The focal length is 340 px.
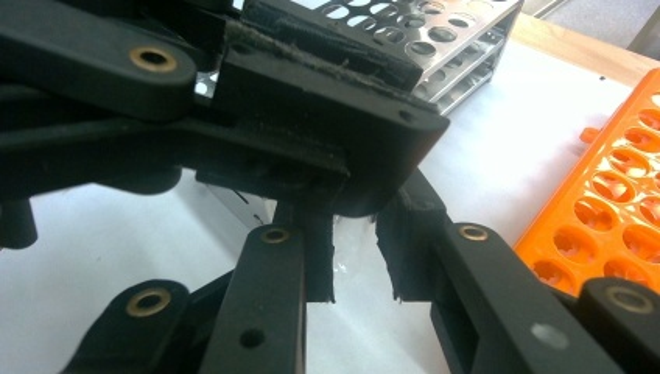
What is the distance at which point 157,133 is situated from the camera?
0.063 m

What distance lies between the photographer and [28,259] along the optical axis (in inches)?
8.26

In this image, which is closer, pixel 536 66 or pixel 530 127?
pixel 530 127

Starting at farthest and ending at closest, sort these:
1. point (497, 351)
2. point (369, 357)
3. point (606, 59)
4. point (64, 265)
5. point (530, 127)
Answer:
point (606, 59) → point (530, 127) → point (64, 265) → point (369, 357) → point (497, 351)

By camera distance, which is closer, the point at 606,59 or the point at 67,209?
the point at 67,209

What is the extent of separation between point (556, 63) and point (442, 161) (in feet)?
0.569

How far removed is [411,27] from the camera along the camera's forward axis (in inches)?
8.60

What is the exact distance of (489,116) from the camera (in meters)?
0.272

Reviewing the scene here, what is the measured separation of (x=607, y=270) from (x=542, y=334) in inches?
5.43

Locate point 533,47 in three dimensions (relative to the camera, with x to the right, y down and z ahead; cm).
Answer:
(22.1, -15.2, 36.2)

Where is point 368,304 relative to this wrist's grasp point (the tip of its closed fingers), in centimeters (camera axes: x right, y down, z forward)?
(1.3, 5.7, 7.6)

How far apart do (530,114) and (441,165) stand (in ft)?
0.320

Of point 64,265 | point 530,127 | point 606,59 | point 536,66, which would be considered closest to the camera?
point 64,265

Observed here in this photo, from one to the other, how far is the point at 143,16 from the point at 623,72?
0.425 m

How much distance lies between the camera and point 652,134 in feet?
0.621

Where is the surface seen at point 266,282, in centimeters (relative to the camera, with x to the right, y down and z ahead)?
(-1.1, 1.7, 6.0)

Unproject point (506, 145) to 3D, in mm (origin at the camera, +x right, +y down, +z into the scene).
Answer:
(134, -32, 253)

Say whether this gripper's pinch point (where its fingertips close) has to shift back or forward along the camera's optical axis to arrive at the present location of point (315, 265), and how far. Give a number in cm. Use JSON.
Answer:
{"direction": "back", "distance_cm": 2.9}

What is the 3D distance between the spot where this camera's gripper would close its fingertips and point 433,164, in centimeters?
15.0

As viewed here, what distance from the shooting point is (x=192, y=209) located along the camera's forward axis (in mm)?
228

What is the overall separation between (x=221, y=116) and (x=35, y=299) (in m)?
0.211

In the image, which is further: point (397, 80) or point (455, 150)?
point (455, 150)

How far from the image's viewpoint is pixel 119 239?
0.710 ft

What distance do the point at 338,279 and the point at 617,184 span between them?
0.155 m

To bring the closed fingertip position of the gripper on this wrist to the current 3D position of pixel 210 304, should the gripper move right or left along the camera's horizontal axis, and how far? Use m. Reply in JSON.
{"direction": "left", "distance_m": 0.033}

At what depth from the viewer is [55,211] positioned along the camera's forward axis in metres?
0.231

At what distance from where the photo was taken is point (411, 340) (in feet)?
0.580
